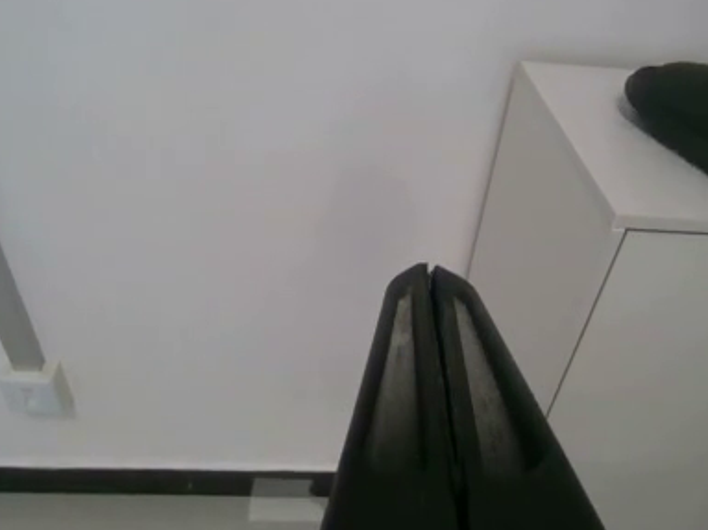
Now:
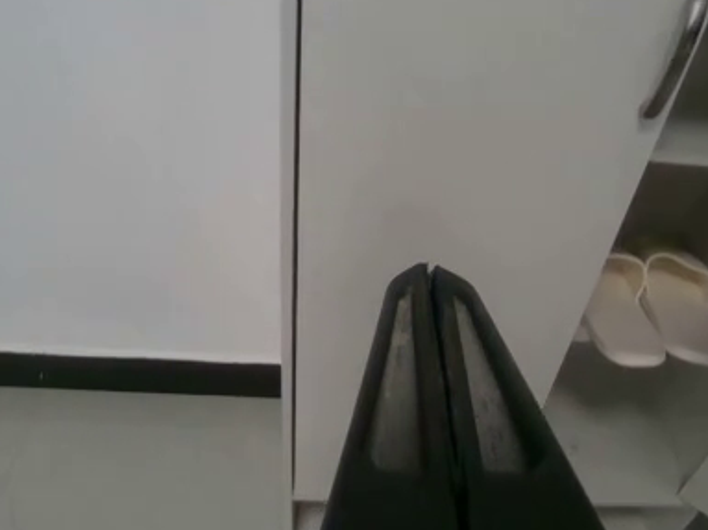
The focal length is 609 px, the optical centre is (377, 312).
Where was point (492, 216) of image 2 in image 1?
[698, 459]
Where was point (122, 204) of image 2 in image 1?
[296, 359]
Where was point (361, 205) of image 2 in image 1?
[598, 460]
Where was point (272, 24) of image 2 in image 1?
[459, 231]
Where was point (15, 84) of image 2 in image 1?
[222, 276]
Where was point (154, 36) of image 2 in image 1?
[353, 240]
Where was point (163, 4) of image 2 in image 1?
[366, 218]
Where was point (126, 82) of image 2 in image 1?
[320, 273]
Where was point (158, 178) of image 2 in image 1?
[332, 340]
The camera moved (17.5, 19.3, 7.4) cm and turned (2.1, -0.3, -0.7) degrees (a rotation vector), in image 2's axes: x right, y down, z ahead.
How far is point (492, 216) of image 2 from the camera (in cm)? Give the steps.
Match in image 1: (698, 459)
Lens distortion: small
Without the rotation = (698, 459) rotated by (-2.1, 0.3, 0.7) degrees = (703, 487)
Disparity in y = 487 - 216 = 271 px
Pixels from centre = 487 - 312 = 175 px
Depth = (focal length * move down - pixels from centre * move ahead) / disparity = (609 * 19.3 - 175 * 7.4) / 271 = (11753.7 - 1295) / 271 = 10458.7 / 271 = 38.6 cm
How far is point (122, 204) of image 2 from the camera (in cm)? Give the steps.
Match in image 1: (296, 359)
Lens distortion: small
Without the rotation = (296, 359) rotated by (-2.1, 0.3, 0.7) degrees = (298, 381)
Disparity in y = 381 - 204 = 177 px
Pixels from centre = 381 - 312 = 69 px
Depth = (focal length * move down - pixels from centre * move ahead) / disparity = (609 * 19.3 - 69 * 7.4) / 177 = (11753.7 - 510.6) / 177 = 11243.1 / 177 = 63.5 cm
